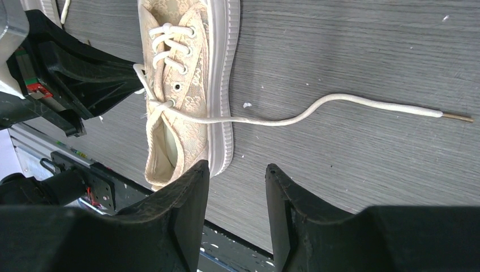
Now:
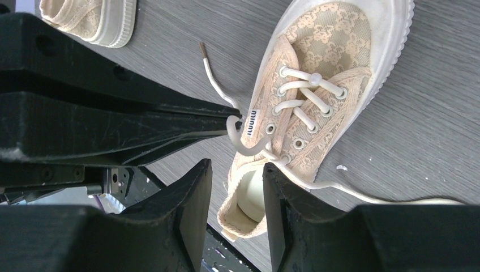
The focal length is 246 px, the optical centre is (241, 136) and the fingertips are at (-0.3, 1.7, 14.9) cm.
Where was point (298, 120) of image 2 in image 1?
[170, 68]
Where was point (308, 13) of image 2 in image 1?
out of view
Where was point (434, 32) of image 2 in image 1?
out of view
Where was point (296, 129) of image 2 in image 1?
[171, 75]
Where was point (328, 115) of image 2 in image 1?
[190, 54]
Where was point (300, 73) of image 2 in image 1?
[159, 29]
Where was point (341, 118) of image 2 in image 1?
[200, 53]
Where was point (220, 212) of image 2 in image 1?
[146, 172]
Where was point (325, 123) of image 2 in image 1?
[190, 62]
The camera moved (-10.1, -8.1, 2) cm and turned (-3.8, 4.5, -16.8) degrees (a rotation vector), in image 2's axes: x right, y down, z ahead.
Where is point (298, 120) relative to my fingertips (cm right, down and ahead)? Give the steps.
Match in image 1: (170, 68)
Lens distortion: small
Without the rotation = (170, 68) rotated by (3.8, -4.5, 16.8) degrees = (173, 27)
Parallax in x = 173 − 298 = -125 px
Pixels from centre = 173 − 241 = -68 px
Depth = (focal length × move right − pixels from centre × move ahead) ÷ parallax = (246 × (-10.1) − (-68) × 2) ÷ (-125) = (-2484.6 − (-136)) ÷ (-125) = -2348.6 ÷ (-125) = 18.8 cm
Right of the camera = (x − centre x) × depth ÷ focal length = (298 − 241) × 18.8 ÷ 246 = 4.4 cm
Down from the camera = (y − centre y) × depth ÷ focal length = (120 − 136) × 18.8 ÷ 246 = -1.2 cm
From the fingertips = (right, down, depth) − fingertips = (4.4, -1.2, 18.8) − (-0.3, 1.7, 14.9) = (4.7, -2.9, 3.9) cm
Between the fingers? no
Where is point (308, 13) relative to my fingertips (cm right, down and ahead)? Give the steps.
Match in image 1: out of view, so can't triangulate
Depth ≈ 17.5 cm
Right of the camera = (x − centre x) × depth ÷ focal length = (308 − 241) × 17.5 ÷ 246 = 4.8 cm
Down from the camera = (y − centre y) × depth ÷ focal length = (13 − 136) × 17.5 ÷ 246 = -8.8 cm
From the fingertips = (right, down, depth) − fingertips = (4.8, -8.8, 17.5) − (-0.3, 1.7, 14.9) = (5.1, -10.5, 2.6) cm
Between the fingers? no
